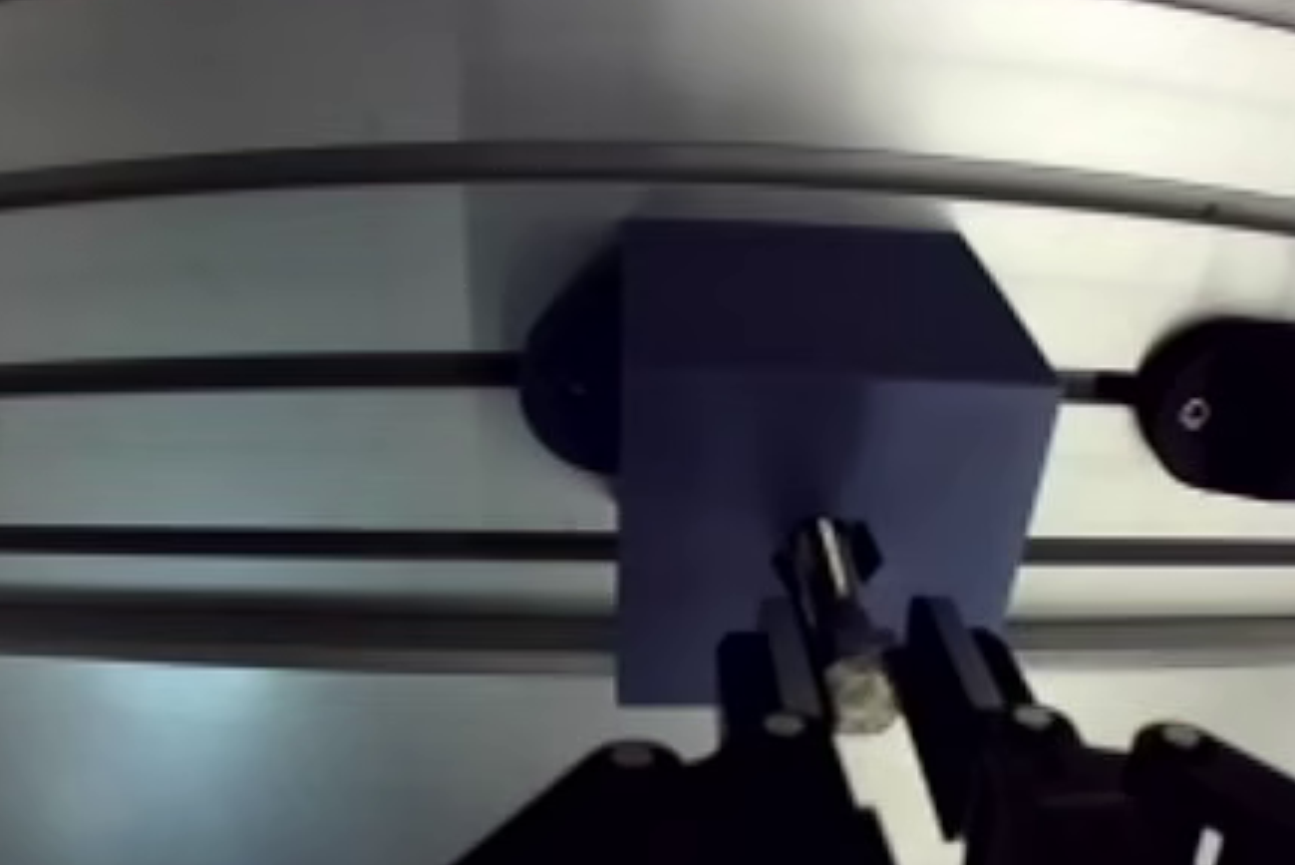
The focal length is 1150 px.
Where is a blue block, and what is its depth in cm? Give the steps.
Pixel: (838, 384)
Opposite edges: (620, 463), (1042, 463)
Size in the image = 1042 - 620 = 422 px
Physical size ≈ 7.4 cm
Distance from the camera = focal length × physical size / size in the image = 1150 × 7.4 / 422 = 20.2 cm
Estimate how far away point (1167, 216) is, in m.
0.240
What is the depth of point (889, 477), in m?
0.196
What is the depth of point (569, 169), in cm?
23.7
